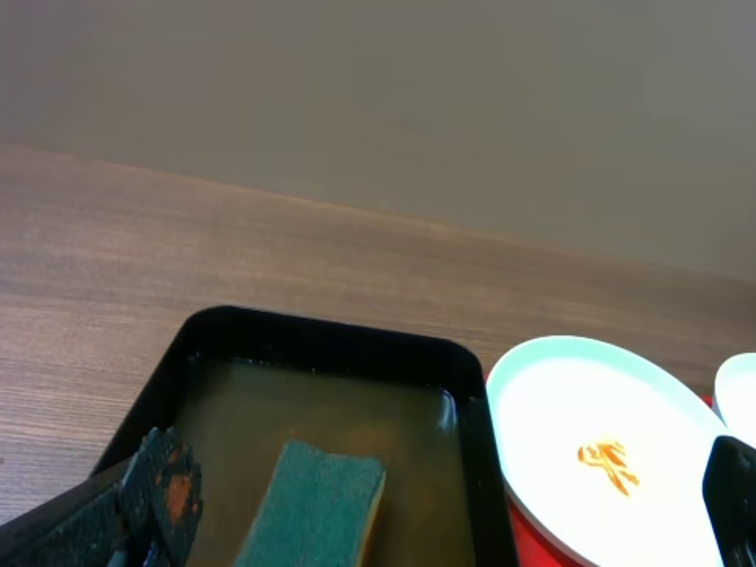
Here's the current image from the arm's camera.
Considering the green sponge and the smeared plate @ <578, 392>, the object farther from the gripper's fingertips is the smeared plate.
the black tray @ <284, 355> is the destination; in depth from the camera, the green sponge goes farther
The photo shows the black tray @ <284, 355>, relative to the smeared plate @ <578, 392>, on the left.
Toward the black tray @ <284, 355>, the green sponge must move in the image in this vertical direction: up.
